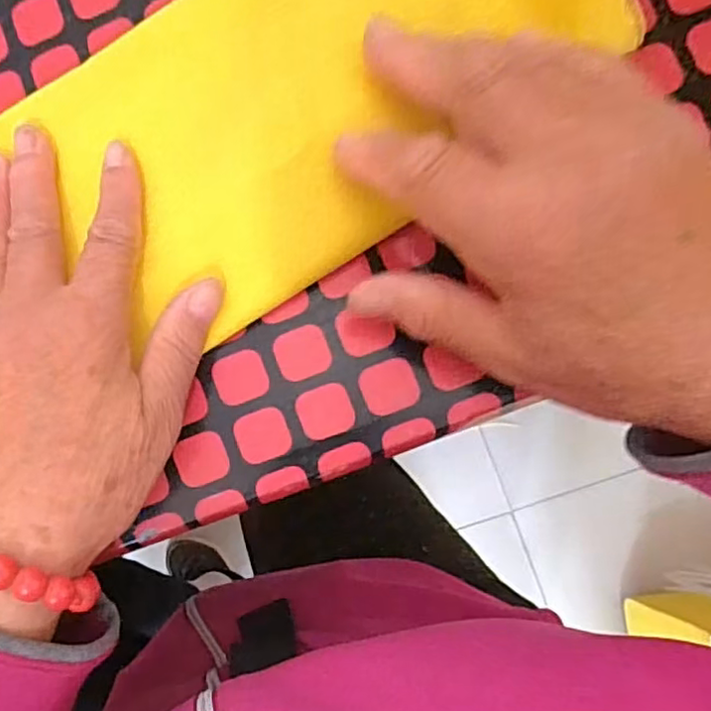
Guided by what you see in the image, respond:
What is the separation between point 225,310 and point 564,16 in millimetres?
150

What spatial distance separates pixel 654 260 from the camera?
20.9cm

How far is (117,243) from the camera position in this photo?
0.772 ft

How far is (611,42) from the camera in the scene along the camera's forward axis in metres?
0.273

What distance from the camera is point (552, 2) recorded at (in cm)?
26.5

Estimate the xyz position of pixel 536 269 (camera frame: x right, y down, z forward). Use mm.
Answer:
(48, -22, 209)

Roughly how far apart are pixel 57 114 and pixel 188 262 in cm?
8.7

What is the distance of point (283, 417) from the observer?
25.0 cm

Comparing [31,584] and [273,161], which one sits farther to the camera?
[273,161]

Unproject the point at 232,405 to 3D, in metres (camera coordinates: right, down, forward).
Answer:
(-0.050, 0.020, 0.250)

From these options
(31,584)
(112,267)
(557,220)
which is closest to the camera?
(31,584)

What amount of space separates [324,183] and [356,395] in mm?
78

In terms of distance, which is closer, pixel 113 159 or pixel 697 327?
pixel 697 327

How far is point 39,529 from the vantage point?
0.602 feet

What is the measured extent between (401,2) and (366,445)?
15.8 centimetres

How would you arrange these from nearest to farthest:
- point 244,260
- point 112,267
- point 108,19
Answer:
point 112,267 → point 244,260 → point 108,19

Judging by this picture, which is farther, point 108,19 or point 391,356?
point 108,19

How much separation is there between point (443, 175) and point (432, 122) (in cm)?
2.7

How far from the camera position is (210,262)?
254 millimetres

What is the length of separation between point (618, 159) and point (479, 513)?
840 millimetres

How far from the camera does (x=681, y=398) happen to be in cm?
21.4

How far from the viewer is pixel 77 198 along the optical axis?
258mm

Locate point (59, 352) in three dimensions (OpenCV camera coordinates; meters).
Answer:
(-0.101, -0.001, 0.207)
